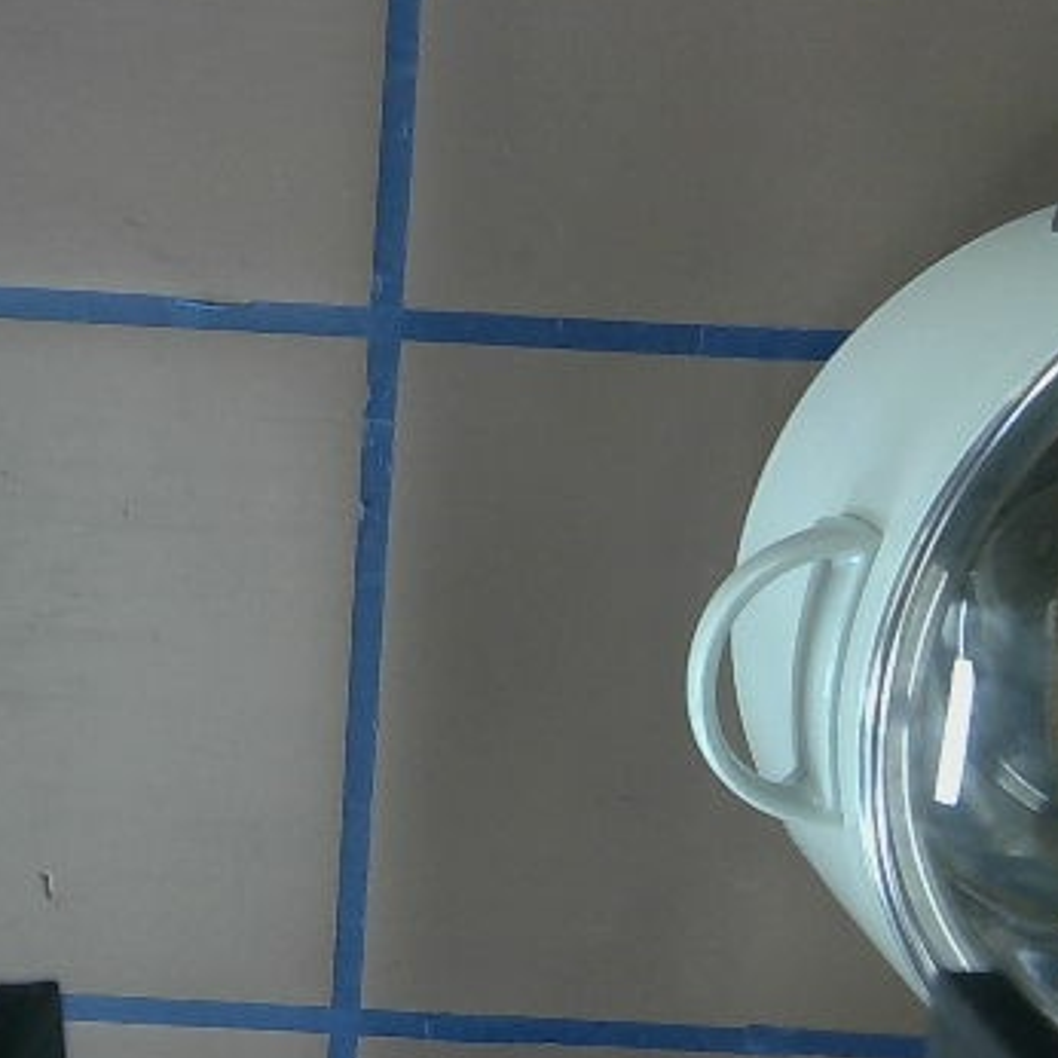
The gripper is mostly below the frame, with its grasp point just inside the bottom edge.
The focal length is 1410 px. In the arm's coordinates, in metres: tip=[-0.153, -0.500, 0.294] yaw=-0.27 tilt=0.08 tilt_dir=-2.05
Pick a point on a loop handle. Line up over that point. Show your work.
Loop handle: at (765, 683)
Where the gripper would land: (430, 512)
Offset right in the picture ≈ 0.086 m
Offset up in the picture ≈ -0.029 m
Picture right, in the arm's axes = (cos(yaw), sin(yaw)) = (cos(-0.27), sin(-0.27)) = (0.964, -0.267)
Picture up, in the arm's axes = (-sin(yaw), cos(yaw)) = (0.267, 0.964)
Move = offset right × picture right + offset up × picture up = 0.086 × (0.964, -0.267) + (-0.029) × (0.267, 0.964) = (0.075, -0.051) m
Goal = tip + move = (-0.153, -0.500) + (0.075, -0.051) = (-0.078, -0.551) m
Distance to move = √(0.075² + (-0.051)²) = 0.091 m
Lined up to begin with (within 0.02 m)? 0.091 ≥ 0.02, so no
